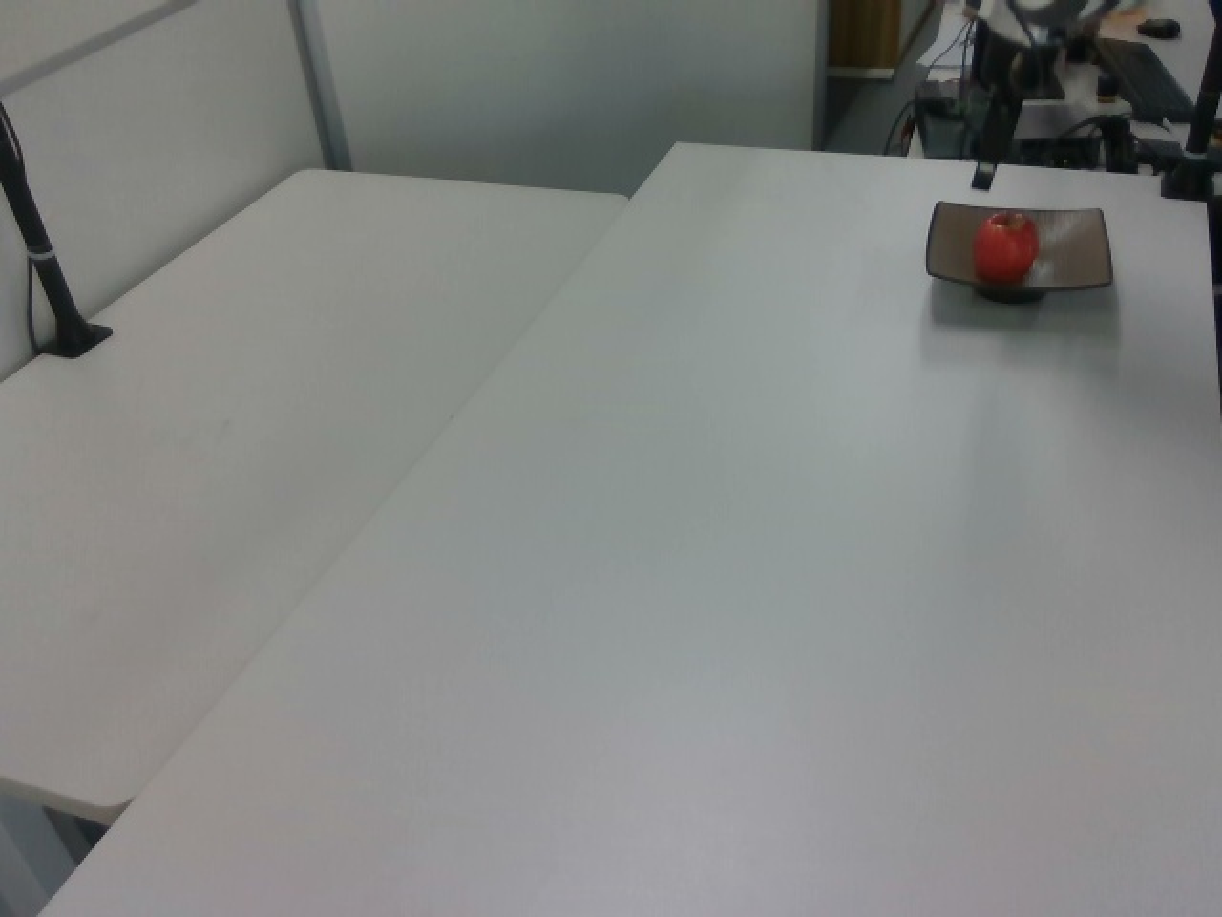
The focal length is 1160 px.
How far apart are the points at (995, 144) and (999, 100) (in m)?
0.12
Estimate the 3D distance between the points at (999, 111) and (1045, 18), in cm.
16.1
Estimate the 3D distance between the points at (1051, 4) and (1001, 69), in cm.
17.8
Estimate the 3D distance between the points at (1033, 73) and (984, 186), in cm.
13.0
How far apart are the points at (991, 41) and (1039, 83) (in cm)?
6.9
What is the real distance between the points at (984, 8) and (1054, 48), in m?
0.09
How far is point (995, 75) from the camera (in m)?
1.27
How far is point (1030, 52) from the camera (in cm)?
123.7
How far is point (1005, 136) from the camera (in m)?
1.26
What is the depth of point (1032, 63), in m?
1.25
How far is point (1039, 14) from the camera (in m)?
1.10
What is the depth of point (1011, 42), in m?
1.26
